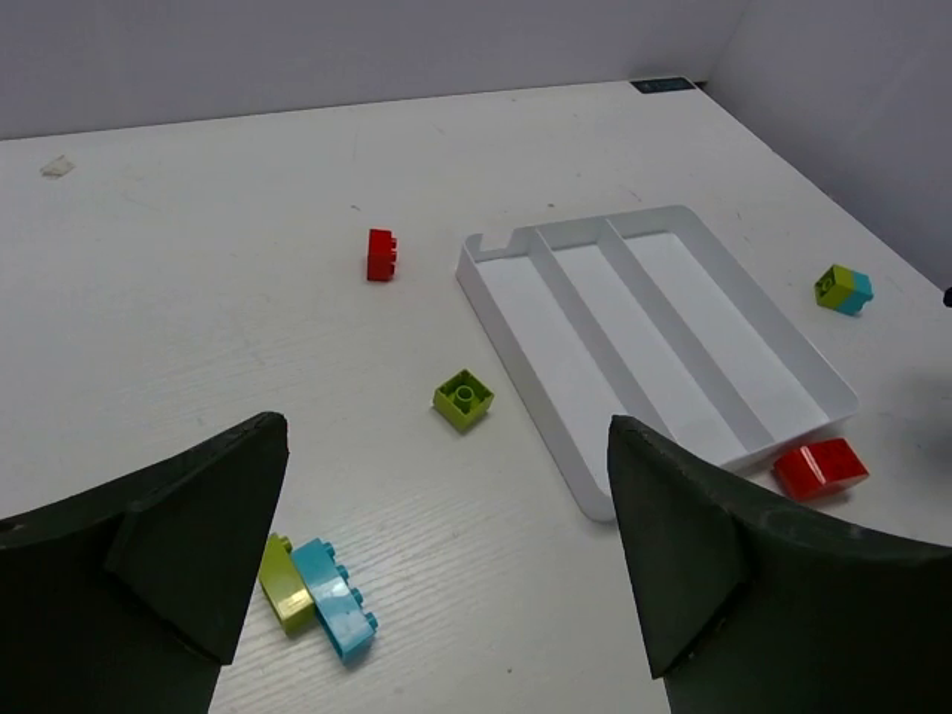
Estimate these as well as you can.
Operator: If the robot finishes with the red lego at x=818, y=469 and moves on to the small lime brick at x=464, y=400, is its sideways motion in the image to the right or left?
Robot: left
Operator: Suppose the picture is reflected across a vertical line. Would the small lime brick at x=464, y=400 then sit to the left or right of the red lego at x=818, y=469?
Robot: right
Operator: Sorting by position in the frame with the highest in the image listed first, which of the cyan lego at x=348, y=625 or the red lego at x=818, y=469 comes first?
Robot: the red lego
